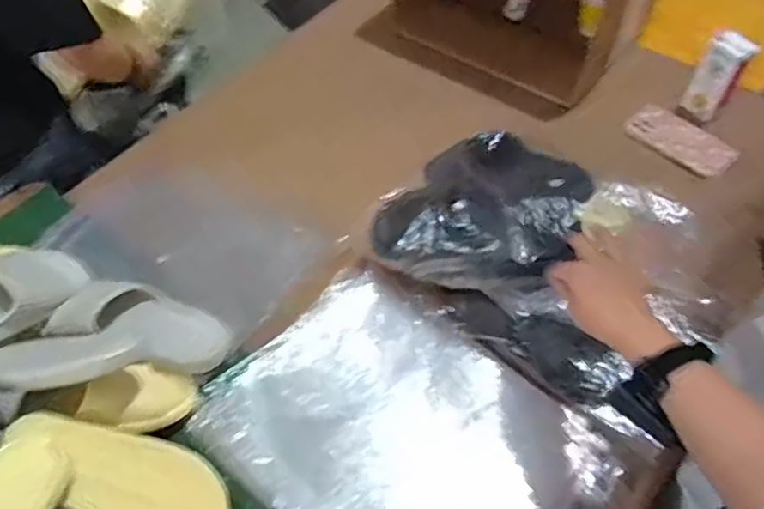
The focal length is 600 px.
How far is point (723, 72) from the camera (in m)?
0.925
